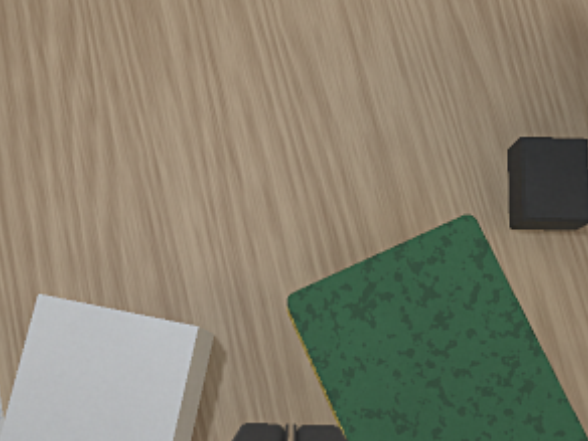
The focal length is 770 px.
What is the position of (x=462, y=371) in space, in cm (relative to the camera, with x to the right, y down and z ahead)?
(5.6, 5.0, 25.4)

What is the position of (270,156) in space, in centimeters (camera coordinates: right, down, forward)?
(-0.9, -2.6, 31.0)

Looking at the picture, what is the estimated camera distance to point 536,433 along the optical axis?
25.0 cm

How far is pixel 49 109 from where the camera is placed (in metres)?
0.313

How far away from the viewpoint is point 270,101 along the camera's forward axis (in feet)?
1.031

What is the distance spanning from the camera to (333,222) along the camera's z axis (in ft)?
1.000

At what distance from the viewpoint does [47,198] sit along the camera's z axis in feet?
1.004

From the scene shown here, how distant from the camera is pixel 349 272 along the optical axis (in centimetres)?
26.0

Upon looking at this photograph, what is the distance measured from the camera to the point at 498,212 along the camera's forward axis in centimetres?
30.6

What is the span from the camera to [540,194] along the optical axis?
28.7 cm
